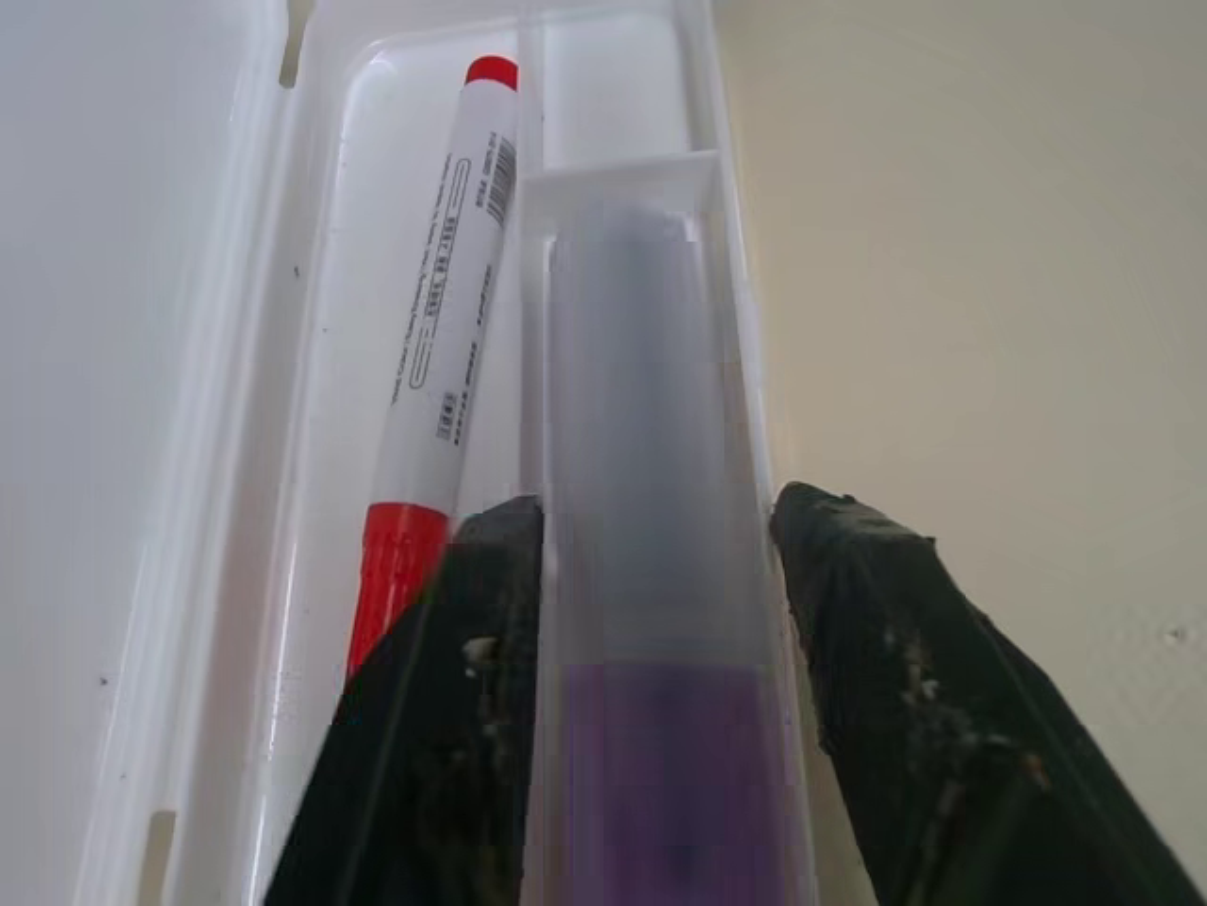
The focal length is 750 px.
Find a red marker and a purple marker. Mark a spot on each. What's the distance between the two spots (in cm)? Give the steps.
Red marker: pixel (438, 361), depth ~ 12.4 cm
Purple marker: pixel (651, 625), depth ~ 11.0 cm
Gap across the image ~ 5.3 cm
Depth gap = 12.4 - 11.0 = 1.4 cm
Total distance = sqrt(gap across the image**2 + depth gap**2) = sqrt(5.3**2 + 1.4**2) = 5.5 cm
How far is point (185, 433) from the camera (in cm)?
12.8
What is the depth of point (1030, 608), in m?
0.114
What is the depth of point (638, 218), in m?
0.139
